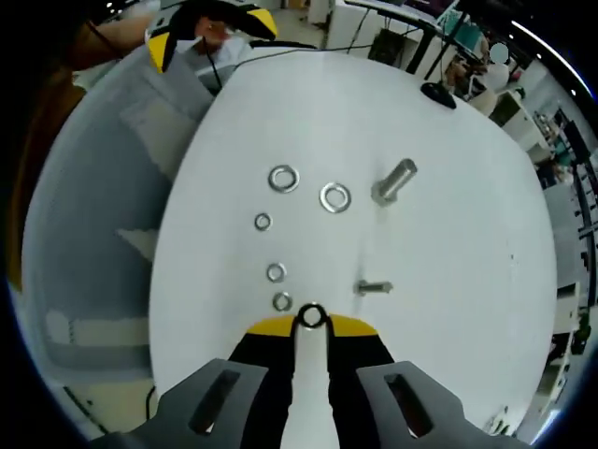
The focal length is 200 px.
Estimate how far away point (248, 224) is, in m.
0.201
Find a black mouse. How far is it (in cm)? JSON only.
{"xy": [434, 91], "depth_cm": 30.2}
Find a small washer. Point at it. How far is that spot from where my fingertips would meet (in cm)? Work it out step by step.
Where the fingertips would meet: pixel (310, 319), depth ≈ 12.5 cm
Small washer: pixel (278, 187), depth ≈ 21.5 cm
Ahead = object depth − fingertip depth = 21.5 − 12.5 = 9.0 cm
Right of the fingertips ≈ -3.3 cm
Down from the fingertips ≈ -10.7 cm
Distance = √(ahead² + right² + down²) = √(9.0² + (-3.3)² + (-10.7)²) = 14.4 cm
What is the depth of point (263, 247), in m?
0.196
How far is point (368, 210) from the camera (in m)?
0.217
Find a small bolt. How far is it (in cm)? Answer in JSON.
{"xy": [364, 287], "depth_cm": 17.3}
